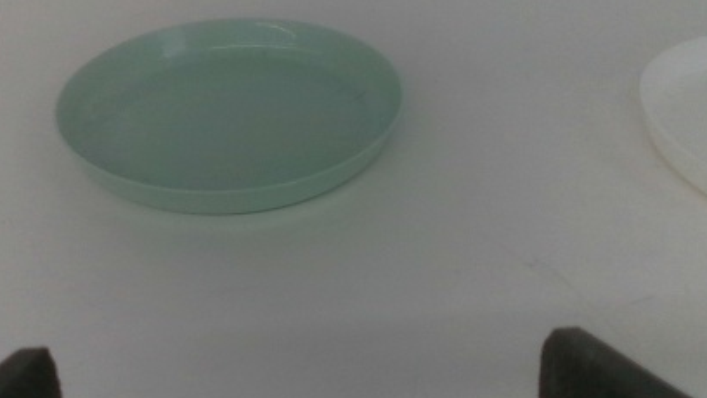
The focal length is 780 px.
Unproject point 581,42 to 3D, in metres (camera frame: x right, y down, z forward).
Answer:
(0.145, -0.100, 0.519)

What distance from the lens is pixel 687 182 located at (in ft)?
1.27

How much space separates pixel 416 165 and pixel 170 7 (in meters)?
0.27

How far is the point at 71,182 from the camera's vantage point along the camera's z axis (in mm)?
384

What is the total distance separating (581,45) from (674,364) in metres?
0.27

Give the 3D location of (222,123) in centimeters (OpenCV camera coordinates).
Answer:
(-7.2, -4.2, 42.9)

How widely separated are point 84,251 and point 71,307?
0.04m

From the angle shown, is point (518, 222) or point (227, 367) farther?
point (518, 222)

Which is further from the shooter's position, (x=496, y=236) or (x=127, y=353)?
(x=496, y=236)

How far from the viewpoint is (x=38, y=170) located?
39.4 centimetres

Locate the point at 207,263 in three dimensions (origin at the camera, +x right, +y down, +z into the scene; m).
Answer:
(-0.063, 0.028, 0.336)

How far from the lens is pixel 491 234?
356 millimetres

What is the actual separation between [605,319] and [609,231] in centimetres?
5.8

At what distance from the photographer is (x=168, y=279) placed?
0.33 metres

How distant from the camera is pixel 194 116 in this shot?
436 mm

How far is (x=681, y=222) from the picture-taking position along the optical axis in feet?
1.20

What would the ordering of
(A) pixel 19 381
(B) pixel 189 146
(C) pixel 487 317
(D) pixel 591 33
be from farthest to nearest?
(D) pixel 591 33, (B) pixel 189 146, (C) pixel 487 317, (A) pixel 19 381

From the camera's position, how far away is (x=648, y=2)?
571mm

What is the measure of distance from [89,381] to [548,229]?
0.21 meters

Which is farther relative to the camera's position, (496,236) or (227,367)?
(496,236)

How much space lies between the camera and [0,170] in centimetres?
39.4

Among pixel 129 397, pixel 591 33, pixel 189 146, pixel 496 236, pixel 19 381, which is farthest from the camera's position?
pixel 591 33

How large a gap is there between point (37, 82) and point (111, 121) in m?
0.08
